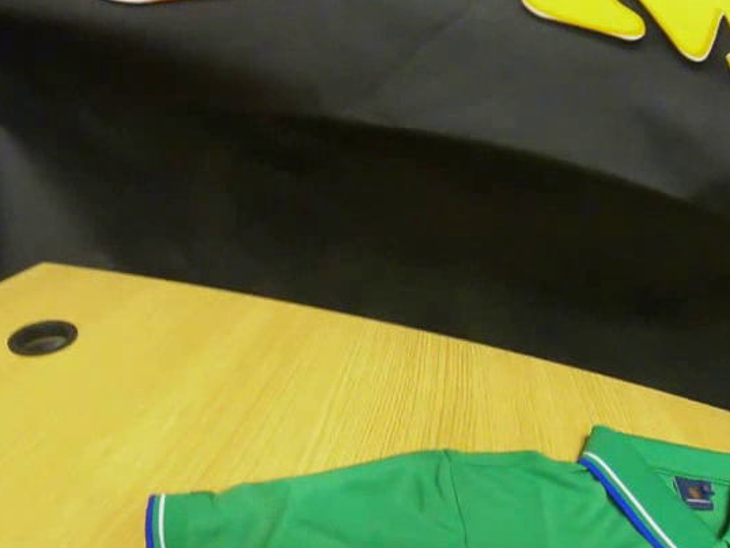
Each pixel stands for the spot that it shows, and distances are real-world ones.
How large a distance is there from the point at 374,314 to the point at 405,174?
0.153 metres

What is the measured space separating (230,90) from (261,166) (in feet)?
0.292

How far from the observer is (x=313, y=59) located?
13.61 inches

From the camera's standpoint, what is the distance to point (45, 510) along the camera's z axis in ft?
0.394

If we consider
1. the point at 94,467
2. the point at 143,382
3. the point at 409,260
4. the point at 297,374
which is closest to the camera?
the point at 94,467

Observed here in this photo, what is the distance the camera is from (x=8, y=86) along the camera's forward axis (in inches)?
13.96

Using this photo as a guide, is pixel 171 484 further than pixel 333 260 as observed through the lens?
No

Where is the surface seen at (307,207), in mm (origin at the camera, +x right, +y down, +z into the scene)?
(-49, -70, 397)

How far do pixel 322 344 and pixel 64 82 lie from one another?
1.387ft

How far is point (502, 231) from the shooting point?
0.370m

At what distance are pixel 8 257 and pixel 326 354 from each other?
18.35 inches

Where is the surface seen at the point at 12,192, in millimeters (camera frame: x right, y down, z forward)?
(-414, -145, 407)

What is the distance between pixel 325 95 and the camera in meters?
0.355

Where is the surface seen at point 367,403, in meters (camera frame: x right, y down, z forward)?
(0.004, 0.087, 0.254)

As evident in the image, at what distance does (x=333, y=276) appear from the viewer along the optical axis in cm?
41.9

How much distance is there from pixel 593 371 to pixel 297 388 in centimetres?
31.2

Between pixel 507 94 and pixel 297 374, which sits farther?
pixel 507 94

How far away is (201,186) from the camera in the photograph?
15.94 inches

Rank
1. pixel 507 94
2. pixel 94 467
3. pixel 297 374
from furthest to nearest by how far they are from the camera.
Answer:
pixel 507 94 > pixel 297 374 > pixel 94 467

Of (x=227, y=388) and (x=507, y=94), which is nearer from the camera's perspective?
(x=227, y=388)

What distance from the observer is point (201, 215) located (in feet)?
1.369

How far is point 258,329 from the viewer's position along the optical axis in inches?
12.78
